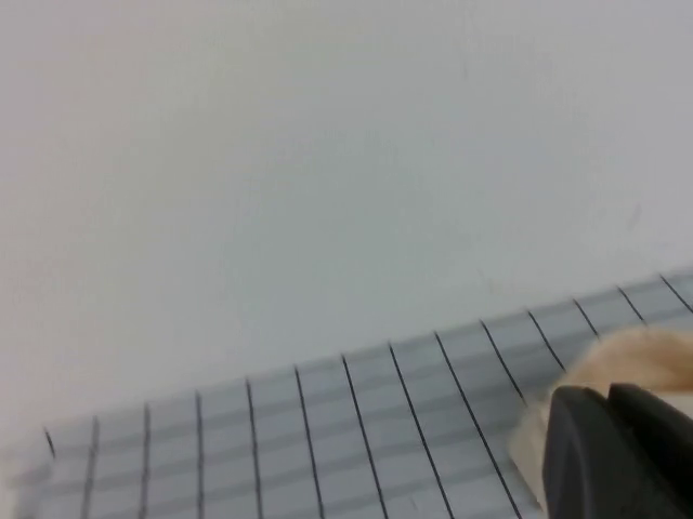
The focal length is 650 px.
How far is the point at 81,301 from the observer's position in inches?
21.60

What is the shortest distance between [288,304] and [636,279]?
35.6 cm

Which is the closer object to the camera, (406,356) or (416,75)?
(416,75)

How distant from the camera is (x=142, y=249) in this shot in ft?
1.744

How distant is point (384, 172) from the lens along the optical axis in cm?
53.6

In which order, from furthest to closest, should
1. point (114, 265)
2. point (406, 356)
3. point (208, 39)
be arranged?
point (406, 356) → point (114, 265) → point (208, 39)

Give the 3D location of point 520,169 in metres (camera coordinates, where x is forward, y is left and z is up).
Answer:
(0.562, -0.152, 0.085)

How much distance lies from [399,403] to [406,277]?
116 millimetres

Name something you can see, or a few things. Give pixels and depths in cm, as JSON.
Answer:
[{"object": "pencil case", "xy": [639, 351], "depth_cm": 50.9}]

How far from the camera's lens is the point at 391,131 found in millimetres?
515

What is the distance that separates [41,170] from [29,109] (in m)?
0.046

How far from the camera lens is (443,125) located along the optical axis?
52.1cm

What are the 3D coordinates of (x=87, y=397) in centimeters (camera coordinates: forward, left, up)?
(60.9, 23.6, -12.0)

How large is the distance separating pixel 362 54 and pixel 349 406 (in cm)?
30.8

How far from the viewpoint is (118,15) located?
42.6cm

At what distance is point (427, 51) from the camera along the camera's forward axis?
1.583 ft

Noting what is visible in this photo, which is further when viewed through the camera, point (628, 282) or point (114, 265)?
point (628, 282)

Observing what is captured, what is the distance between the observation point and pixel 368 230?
56.7 centimetres
